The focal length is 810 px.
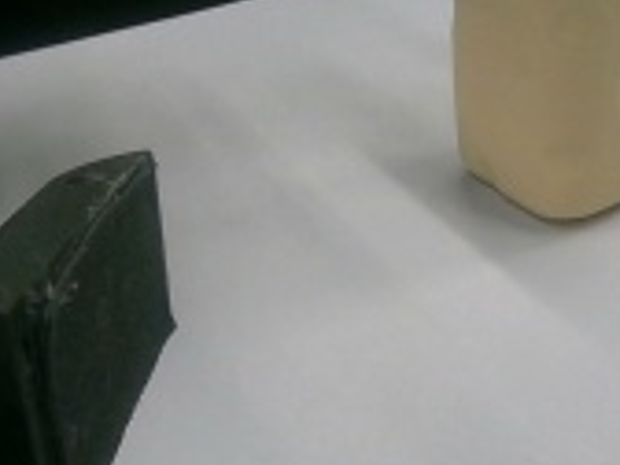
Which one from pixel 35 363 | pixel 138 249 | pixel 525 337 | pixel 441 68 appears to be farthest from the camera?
pixel 441 68

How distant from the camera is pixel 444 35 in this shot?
1.774ft

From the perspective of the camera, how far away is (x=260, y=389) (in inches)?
11.08

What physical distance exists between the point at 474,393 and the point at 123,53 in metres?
0.401

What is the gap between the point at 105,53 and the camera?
57.7cm

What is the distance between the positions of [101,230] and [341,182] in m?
0.308

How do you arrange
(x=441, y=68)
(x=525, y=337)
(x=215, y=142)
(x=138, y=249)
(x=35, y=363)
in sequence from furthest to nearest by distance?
(x=441, y=68) > (x=215, y=142) > (x=525, y=337) > (x=138, y=249) > (x=35, y=363)

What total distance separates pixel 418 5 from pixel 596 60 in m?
0.323

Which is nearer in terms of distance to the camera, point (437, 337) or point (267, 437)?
point (267, 437)

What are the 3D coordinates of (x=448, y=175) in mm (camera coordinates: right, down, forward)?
(68, -28, 385)

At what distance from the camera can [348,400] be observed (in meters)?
0.271

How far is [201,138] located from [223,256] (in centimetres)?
11.8

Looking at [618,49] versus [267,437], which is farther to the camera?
[618,49]

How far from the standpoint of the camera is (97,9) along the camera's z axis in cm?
70.3

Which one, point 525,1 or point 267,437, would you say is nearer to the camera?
point 267,437

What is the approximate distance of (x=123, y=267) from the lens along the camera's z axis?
0.299 feet

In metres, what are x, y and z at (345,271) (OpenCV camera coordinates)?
(0.015, 0.016, 0.332)

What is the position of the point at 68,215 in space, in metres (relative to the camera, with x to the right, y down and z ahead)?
(-0.025, -0.002, 0.087)

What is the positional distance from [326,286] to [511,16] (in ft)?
0.419

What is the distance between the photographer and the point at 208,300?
0.327 m

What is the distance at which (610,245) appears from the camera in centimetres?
32.2

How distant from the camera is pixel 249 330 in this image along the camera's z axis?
309 mm
